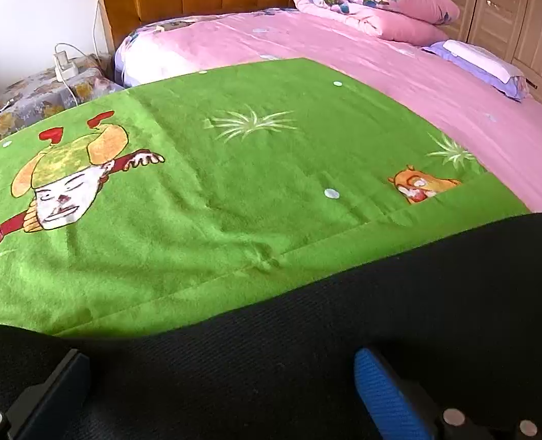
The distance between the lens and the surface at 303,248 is 0.153 meters.
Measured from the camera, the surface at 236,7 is 1.097 meters away.
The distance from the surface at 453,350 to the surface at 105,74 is 1.196 meters.
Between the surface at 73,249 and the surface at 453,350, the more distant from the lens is the surface at 73,249.
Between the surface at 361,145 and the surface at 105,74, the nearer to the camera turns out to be the surface at 361,145.
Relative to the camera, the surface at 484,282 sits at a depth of 0.135 meters.
